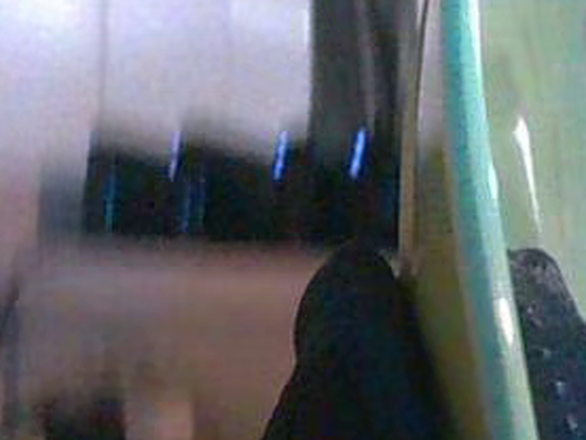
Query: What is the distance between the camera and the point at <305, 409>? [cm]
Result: It's about 6.8 centimetres away.
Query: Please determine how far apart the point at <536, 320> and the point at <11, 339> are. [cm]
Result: My estimate is 72.1 centimetres.
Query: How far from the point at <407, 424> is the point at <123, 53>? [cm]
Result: roughly 87.0 centimetres
